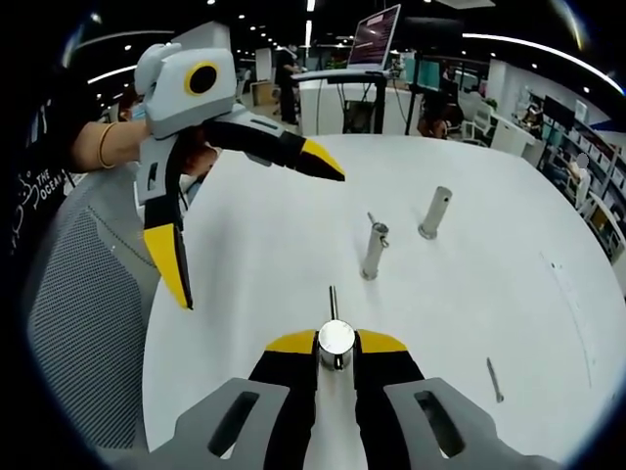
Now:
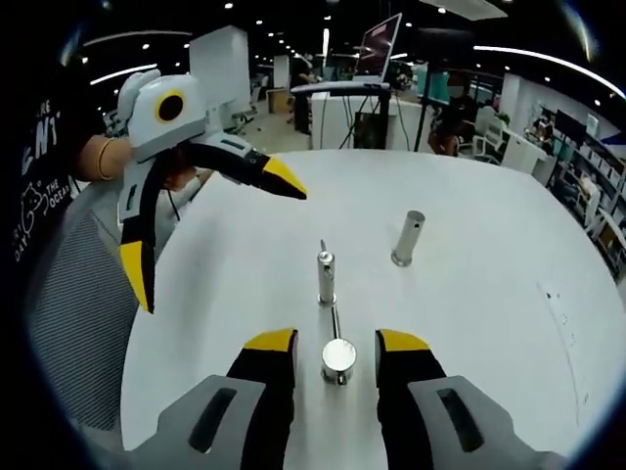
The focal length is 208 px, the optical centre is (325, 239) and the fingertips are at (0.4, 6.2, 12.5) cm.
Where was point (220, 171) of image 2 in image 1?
[248, 153]
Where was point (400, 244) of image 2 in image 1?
[428, 218]
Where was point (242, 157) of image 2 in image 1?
[277, 137]
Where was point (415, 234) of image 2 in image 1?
[443, 208]
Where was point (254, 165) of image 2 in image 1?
[291, 146]
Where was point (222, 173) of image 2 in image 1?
[250, 155]
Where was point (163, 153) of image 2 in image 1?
[186, 130]
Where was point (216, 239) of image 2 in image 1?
[233, 225]
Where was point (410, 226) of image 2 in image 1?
[439, 200]
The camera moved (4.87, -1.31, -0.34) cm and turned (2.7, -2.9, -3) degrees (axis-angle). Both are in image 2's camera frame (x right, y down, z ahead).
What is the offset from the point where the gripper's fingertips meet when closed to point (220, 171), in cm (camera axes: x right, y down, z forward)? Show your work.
In image 1: (248, 153)
Lens distortion: too large to triangulate
Depth by eye ~ 17.7 cm
Right of the camera ~ -10.3 cm
Down from the camera ~ -6.6 cm
Offset = (right, down, depth) - fingertips = (-10.3, -6.6, 17.7) - (0.4, 6.2, 12.5) = (-10.7, -12.8, 5.2) cm
Between the fingers? no
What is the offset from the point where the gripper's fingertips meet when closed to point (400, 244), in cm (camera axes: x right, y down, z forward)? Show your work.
In image 1: (428, 218)
Lens distortion: too large to triangulate
Depth by eye ~ 21.9 cm
Right of the camera ~ 8.2 cm
Down from the camera ~ 0.5 cm
Offset = (right, down, depth) - fingertips = (8.2, 0.5, 21.9) - (0.4, 6.2, 12.5) = (7.8, -5.7, 9.4) cm
Between the fingers? no
